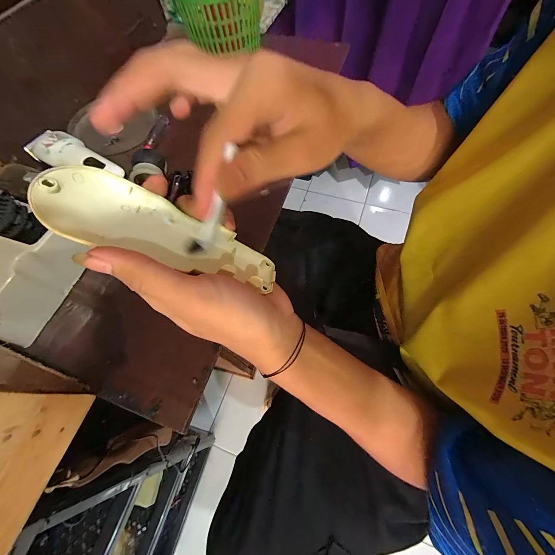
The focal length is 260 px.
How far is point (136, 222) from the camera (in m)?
0.16
